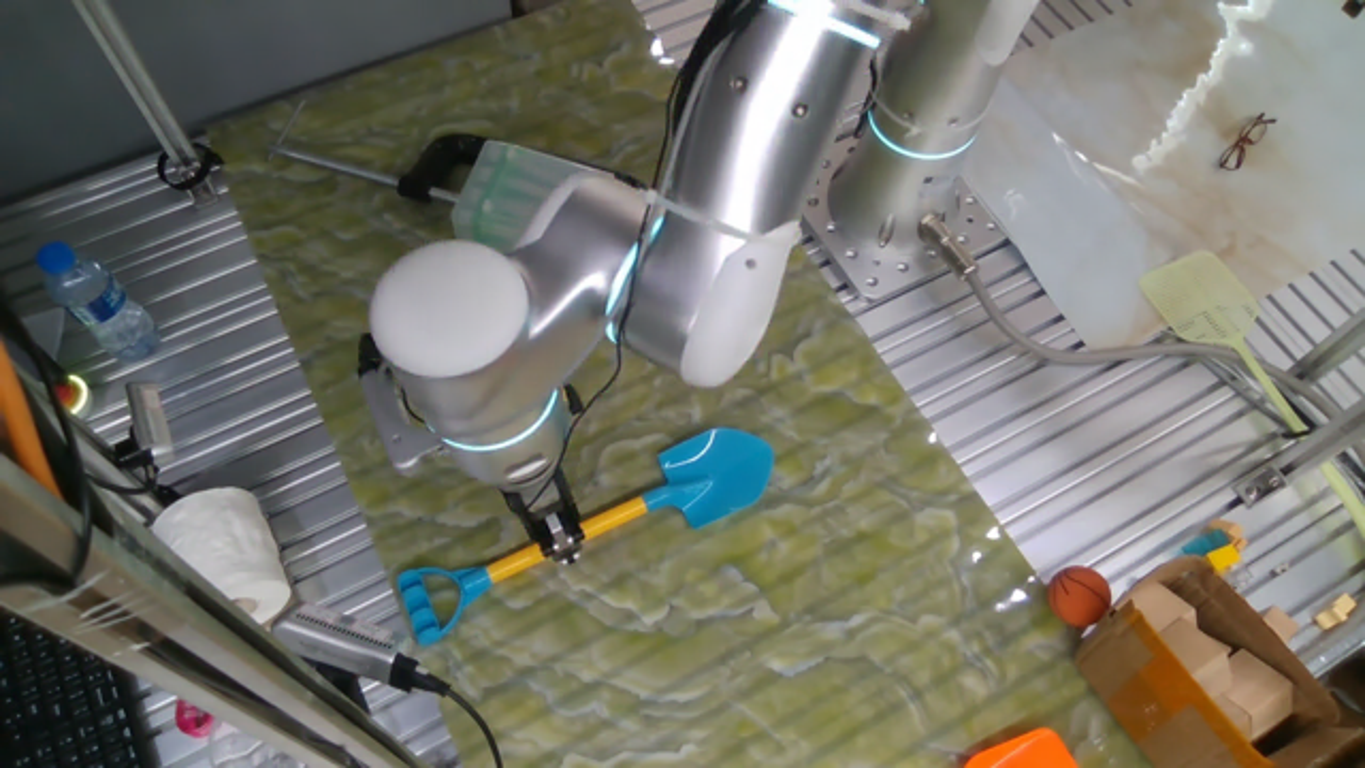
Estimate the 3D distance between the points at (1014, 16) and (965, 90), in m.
0.107
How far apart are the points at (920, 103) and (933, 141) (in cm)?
5.5
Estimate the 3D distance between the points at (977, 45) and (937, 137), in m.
0.130
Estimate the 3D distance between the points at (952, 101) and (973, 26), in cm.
10.1
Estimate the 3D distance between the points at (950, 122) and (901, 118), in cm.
5.1
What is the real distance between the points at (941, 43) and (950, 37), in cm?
1.3
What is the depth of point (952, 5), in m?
0.908
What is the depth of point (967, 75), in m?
0.976
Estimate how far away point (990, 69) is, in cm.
97.9
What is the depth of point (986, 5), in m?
0.886
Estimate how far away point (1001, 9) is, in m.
0.884
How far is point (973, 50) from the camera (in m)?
0.944
